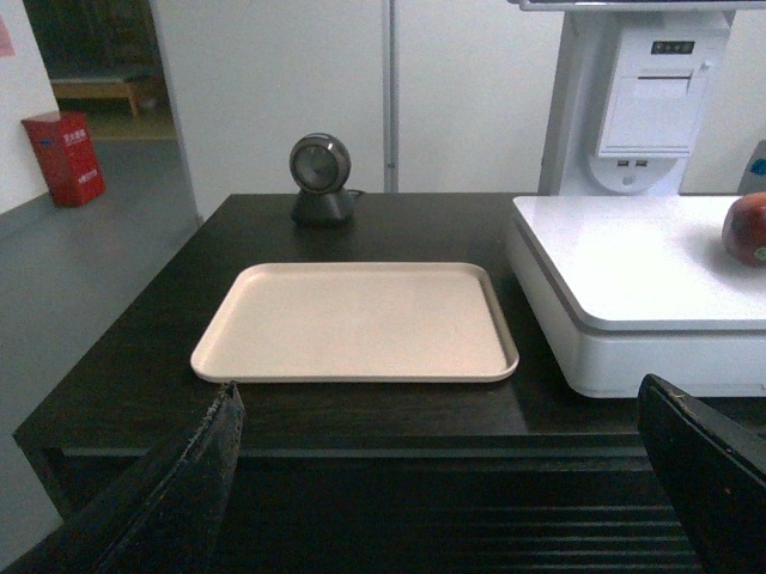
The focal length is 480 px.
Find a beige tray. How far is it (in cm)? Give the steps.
Pixel: (293, 322)
Edge pixels: (211, 322), (505, 322)
Size in the image = 505 - 211 = 294 px
Actual size ~ 30.1 cm
Depth = focal length * actual size / size in the image = 480 * 30.1 / 294 = 49.1 cm
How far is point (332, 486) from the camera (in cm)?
39.0
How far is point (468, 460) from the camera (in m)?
0.384
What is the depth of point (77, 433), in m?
0.383
